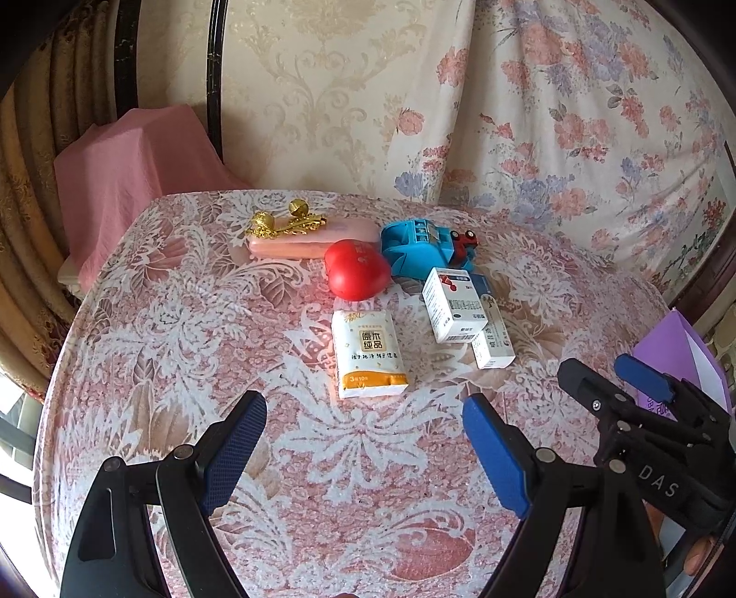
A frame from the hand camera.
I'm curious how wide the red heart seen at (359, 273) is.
~0.061 meters
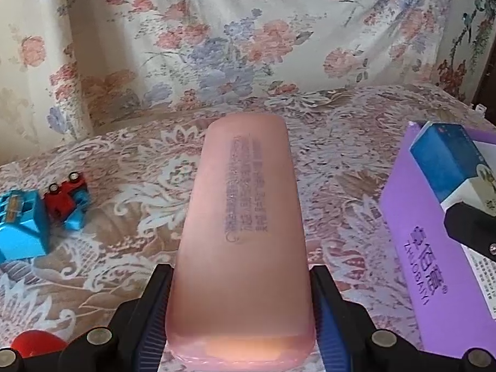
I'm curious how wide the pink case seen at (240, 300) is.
~0.044 meters
